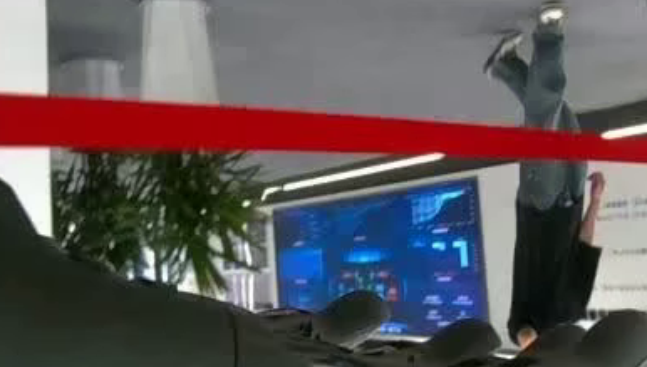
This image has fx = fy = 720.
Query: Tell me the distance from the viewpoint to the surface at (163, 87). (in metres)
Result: 2.7
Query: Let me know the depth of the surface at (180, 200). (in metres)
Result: 2.6
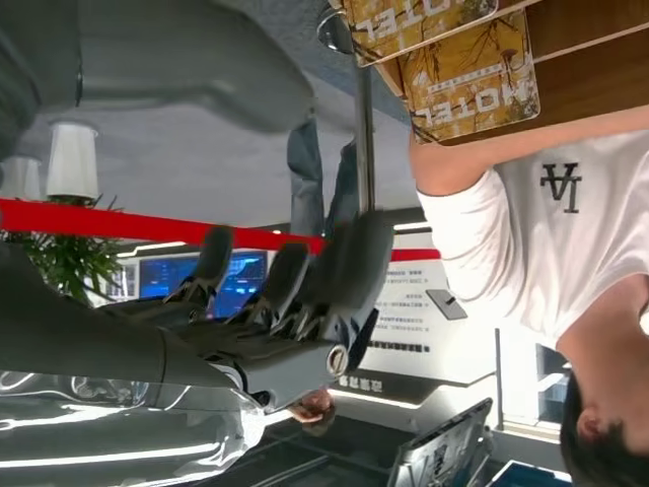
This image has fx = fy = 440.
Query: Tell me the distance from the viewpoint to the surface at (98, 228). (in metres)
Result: 0.8
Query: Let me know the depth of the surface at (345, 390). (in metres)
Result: 5.3
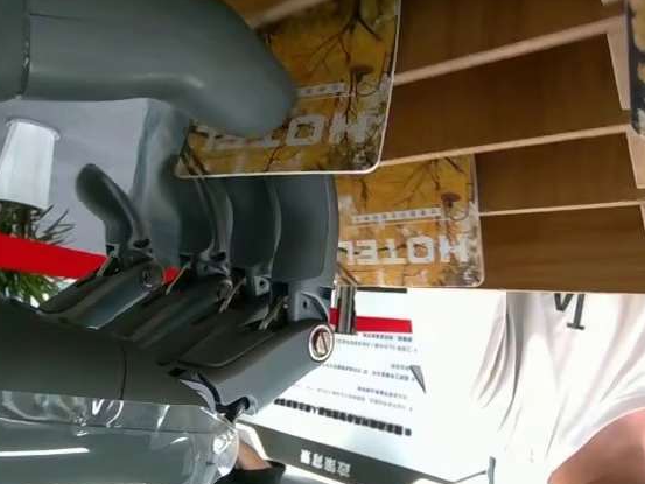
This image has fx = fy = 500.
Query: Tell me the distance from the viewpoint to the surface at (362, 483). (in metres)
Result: 4.8
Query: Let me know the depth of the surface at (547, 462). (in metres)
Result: 0.7
